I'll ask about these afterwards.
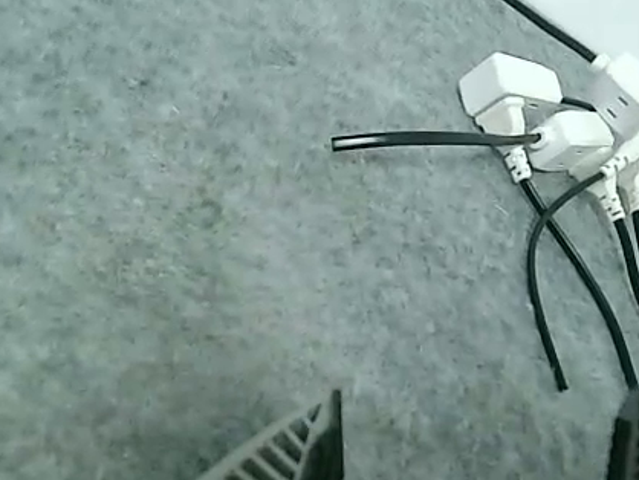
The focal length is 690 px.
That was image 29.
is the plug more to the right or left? Right.
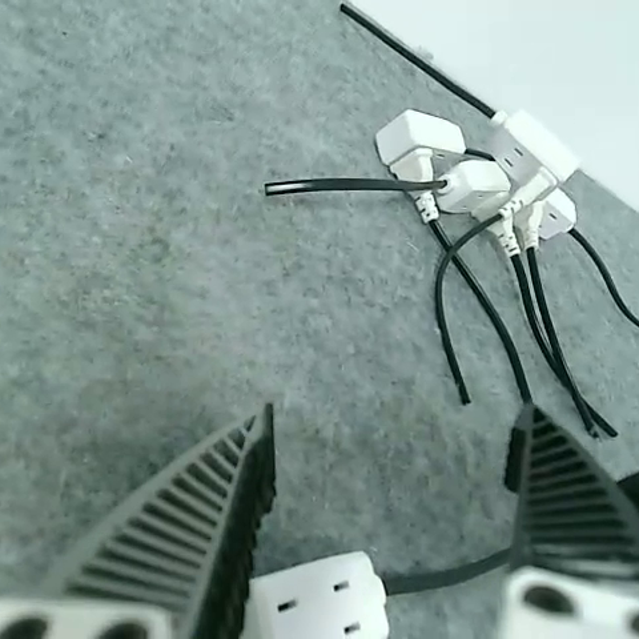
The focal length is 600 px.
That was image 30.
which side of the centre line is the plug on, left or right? Right.
